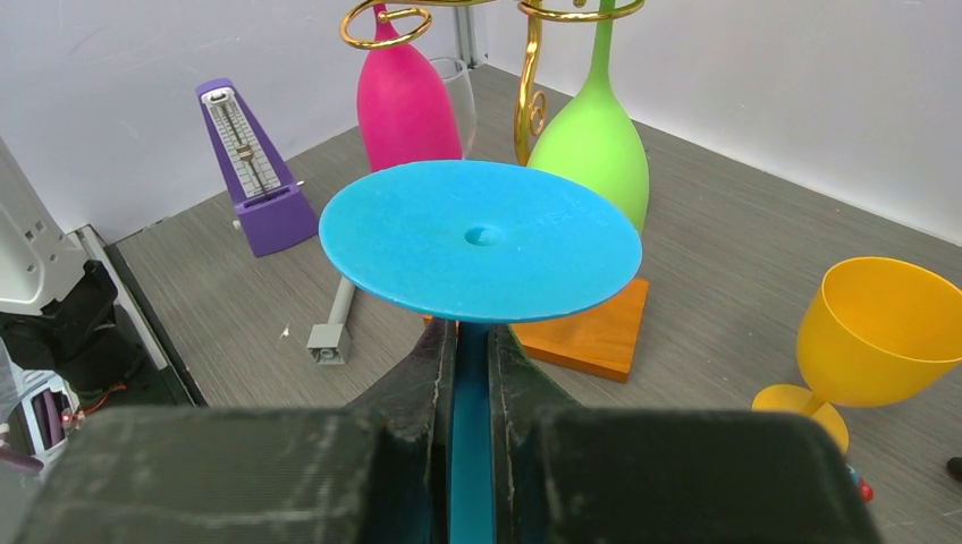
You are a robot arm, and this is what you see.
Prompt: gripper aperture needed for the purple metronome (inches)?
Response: 2.7

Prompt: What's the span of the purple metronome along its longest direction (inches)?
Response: 8.2

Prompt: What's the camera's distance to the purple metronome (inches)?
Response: 23.6

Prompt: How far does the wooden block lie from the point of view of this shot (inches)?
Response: 18.8

